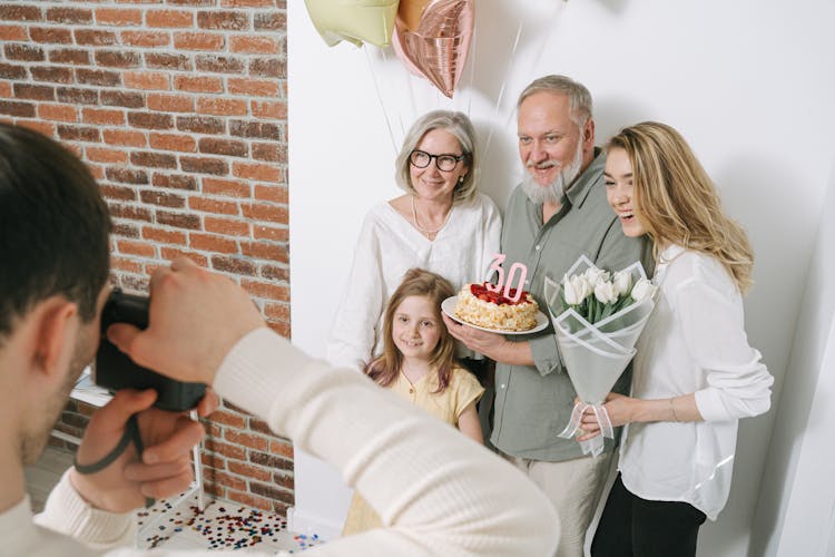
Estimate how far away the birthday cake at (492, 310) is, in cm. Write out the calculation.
Opposite edges: (457, 298), (537, 316)
True span ~ 24.1 cm
Apparent span = sqrt((537 - 457)**2 + (316 - 298)**2) = 82 px
Focal length ~ 660 px
Distance = focal length * true span / apparent span = 660 * 24.1 / 82 = 194.0 cm
